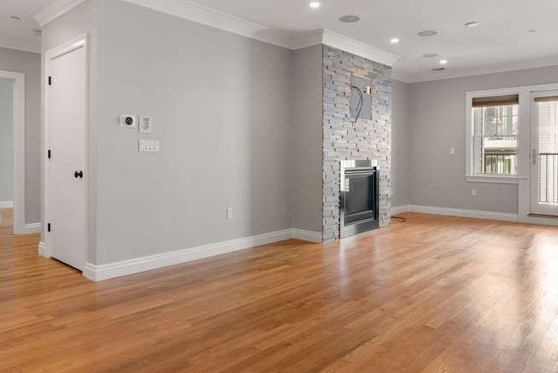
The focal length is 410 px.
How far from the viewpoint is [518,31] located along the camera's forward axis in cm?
523

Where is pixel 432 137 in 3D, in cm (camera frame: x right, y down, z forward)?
(304, -99, 818)

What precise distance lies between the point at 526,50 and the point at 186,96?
5.27 metres

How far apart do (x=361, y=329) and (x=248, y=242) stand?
258 cm

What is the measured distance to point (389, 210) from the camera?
6792 millimetres

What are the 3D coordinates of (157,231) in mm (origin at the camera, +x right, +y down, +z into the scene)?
(-1230, 437, 4172)

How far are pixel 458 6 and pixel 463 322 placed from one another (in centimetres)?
324

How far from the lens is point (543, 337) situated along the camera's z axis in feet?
8.78

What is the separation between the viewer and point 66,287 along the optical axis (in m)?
3.60

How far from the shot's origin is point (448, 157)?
7971 mm

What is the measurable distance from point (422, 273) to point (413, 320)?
1.25 meters

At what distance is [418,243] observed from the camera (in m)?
5.44

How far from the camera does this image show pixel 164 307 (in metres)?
3.14

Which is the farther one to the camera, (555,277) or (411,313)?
(555,277)

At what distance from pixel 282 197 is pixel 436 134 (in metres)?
4.13

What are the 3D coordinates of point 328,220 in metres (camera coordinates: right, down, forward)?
(0.66, 0.44, 5.56)

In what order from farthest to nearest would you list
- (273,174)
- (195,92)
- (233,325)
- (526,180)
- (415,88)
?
(415,88) > (526,180) > (273,174) > (195,92) > (233,325)

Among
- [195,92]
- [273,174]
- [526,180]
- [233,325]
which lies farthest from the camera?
[526,180]

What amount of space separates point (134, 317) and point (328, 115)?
138 inches

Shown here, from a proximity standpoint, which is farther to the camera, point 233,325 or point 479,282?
point 479,282

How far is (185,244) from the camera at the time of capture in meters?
4.44

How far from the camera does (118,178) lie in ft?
12.6

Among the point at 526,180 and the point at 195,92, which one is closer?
the point at 195,92
